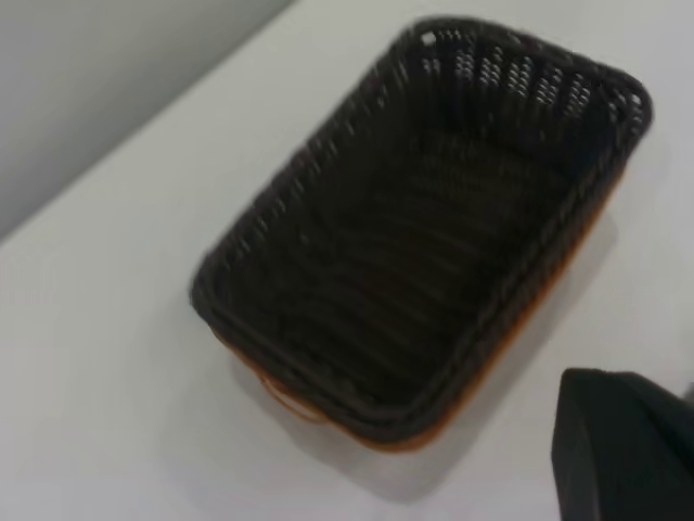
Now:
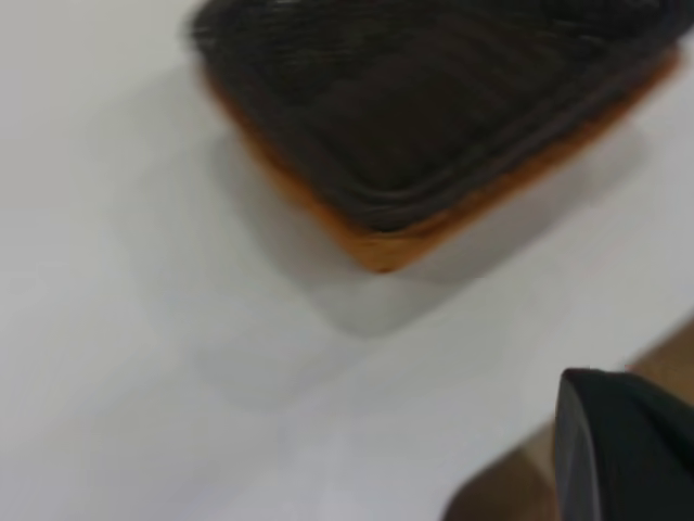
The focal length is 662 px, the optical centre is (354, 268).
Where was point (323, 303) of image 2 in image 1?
[378, 486]
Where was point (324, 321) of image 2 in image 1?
[385, 504]
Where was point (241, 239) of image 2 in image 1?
[286, 447]
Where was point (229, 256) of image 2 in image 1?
[281, 468]
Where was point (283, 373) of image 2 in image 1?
out of view
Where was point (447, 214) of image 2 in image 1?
[460, 402]
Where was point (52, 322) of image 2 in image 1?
out of view
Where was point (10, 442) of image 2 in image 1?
out of view
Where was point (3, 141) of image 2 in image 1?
[53, 425]
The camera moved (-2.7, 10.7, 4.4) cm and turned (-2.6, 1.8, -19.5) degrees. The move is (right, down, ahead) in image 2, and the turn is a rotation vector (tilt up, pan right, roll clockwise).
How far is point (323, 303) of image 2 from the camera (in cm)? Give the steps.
Match in image 1: (378, 486)
Lens distortion: small
Without the rotation = (378, 486) rotated by (2.6, -1.8, 19.5) degrees = (289, 446)
Disparity in y = 446 - 303 = 143 px
Pixels from centre = 446 - 268 = 178 px
Depth = (focal length * move down - pixels from centre * move ahead) / disparity = (662 * 10.7 - 178 * 4.4) / 143 = (7083.4 - 783.2) / 143 = 6300.2 / 143 = 44.1 cm
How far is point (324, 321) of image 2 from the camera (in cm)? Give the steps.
Match in image 1: (385, 504)
Lens distortion: small
Without the rotation = (385, 504) rotated by (2.6, -1.8, 19.5) degrees = (290, 465)
Disparity in y = 465 - 321 = 144 px
Pixels from centre = 465 - 268 = 197 px
Depth = (focal length * move down - pixels from centre * move ahead) / disparity = (662 * 10.7 - 197 * 4.4) / 144 = (7083.4 - 866.8) / 144 = 6216.6 / 144 = 43.2 cm
